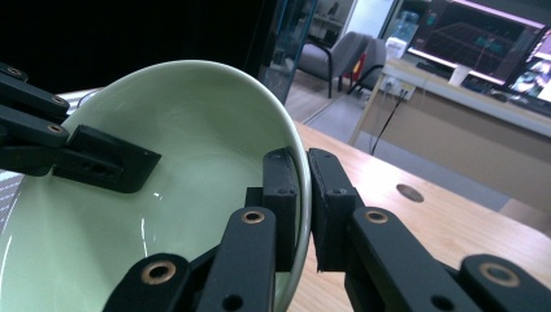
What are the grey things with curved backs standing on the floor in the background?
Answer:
They are chairs.
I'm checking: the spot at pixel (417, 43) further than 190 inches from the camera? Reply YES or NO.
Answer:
NO.
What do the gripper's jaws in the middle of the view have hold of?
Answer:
They are pinching the rim of a pale green bowl.
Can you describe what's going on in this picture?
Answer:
A black robotic gripper is in the foreground, close to a wooden tabletop, with a large pale green round dish filling much of the left side. Behind it is an office-like room with grey chairs, a long desk and lit screens.
